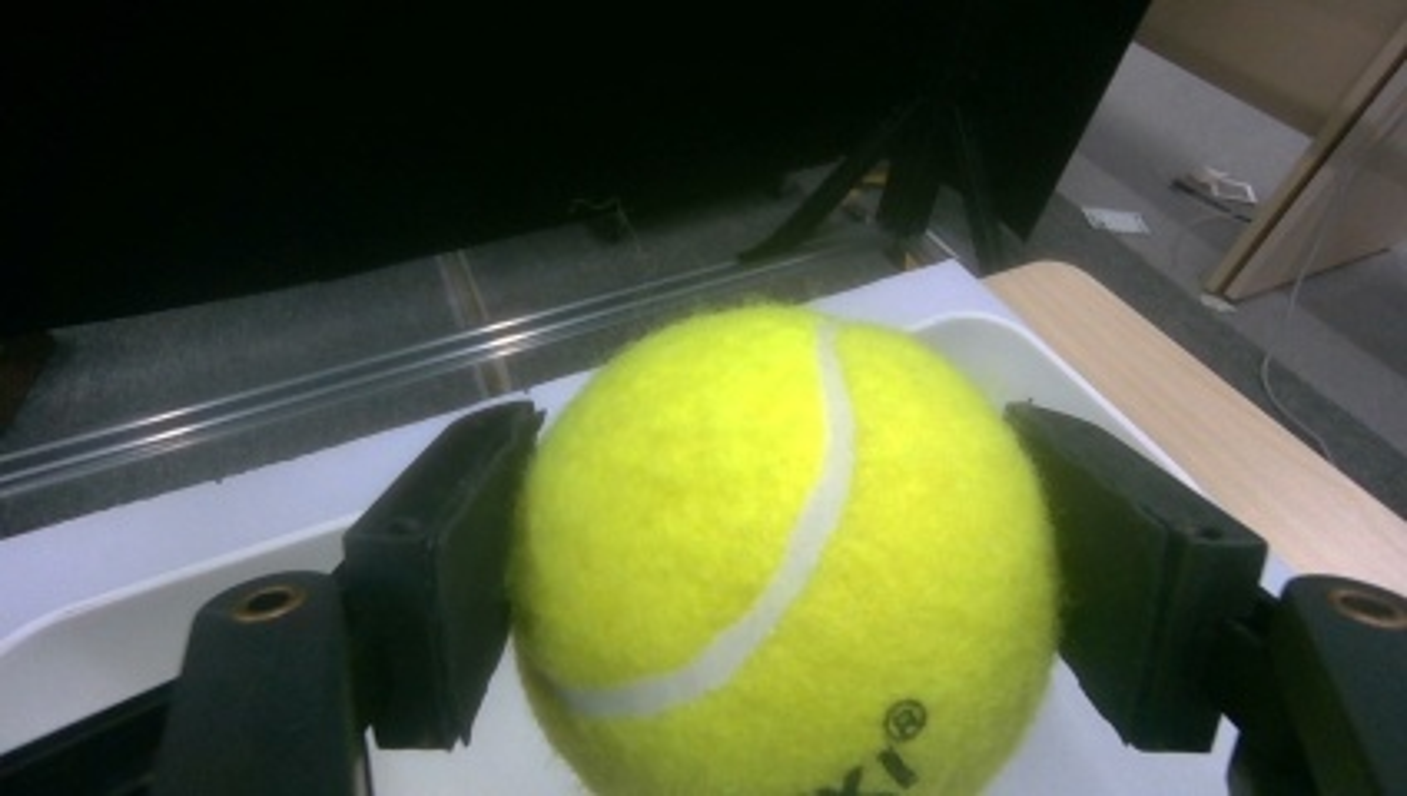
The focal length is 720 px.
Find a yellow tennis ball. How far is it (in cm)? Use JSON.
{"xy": [784, 558], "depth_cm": 6.9}
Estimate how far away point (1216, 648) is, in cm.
6.9
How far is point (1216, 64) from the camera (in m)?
1.35
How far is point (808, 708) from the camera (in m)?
0.07
